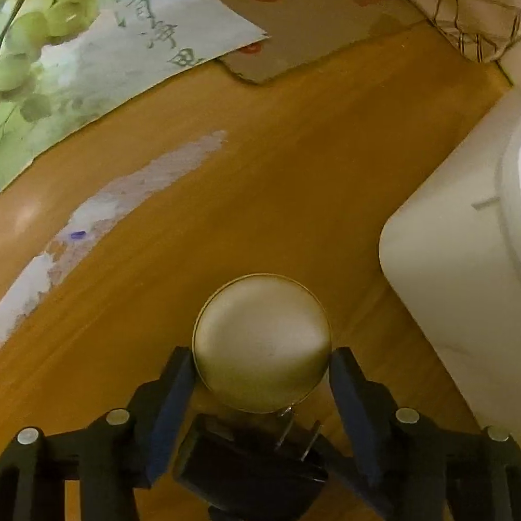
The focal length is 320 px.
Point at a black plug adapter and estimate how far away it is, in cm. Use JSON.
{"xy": [254, 477], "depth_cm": 9.9}
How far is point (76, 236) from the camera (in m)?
0.116
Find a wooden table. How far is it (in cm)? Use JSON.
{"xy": [311, 196], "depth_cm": 13.7}
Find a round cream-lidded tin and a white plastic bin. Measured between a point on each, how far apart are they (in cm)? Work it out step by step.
Round cream-lidded tin: pixel (262, 342), depth ≈ 11.1 cm
White plastic bin: pixel (467, 290), depth ≈ 8.7 cm
Difference in the image plane ≈ 6.8 cm
Depth difference = 11.1 - 8.7 = 2.4 cm
Total distance = √(difference in the image plane² + depth difference²) = √(6.8² + 2.4²) = 7.2 cm
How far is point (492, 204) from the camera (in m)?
0.062
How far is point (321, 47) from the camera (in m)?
0.144
